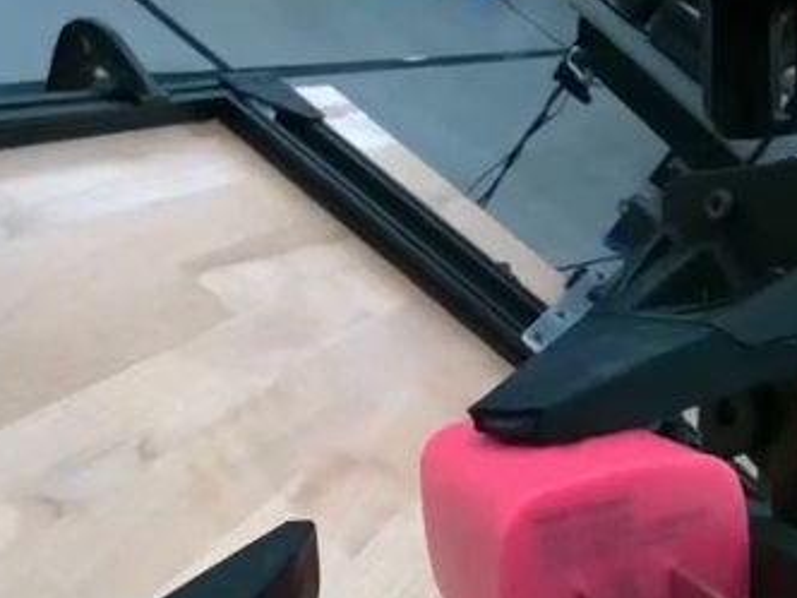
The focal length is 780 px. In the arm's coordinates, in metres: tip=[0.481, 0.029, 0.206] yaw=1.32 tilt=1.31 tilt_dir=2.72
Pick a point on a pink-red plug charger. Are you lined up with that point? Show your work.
Pink-red plug charger: pixel (582, 565)
Spot straight below the gripper: (520, 545)
Offset right in the image: about 0.001 m
Offset up in the image: about -0.011 m
Image right, in the arm's axes = (cos(yaw), sin(yaw)) = (cos(1.32), sin(1.32)) = (0.248, 0.969)
Image up, in the arm's axes = (-sin(yaw), cos(yaw)) = (-0.969, 0.248)
Move = offset right * image right + offset up * image up = 0.001 * (0.248, 0.969) + (-0.011) * (-0.969, 0.248) = (0.011, -0.002) m
New position = tip + move = (0.481, 0.029) + (0.011, -0.002) = (0.492, 0.027) m
Distance to move = sqrt(0.011^2 + (-0.002)^2) = 0.011 m
Lined up (within 0.02 m)? 0.011 < 0.02, so yes
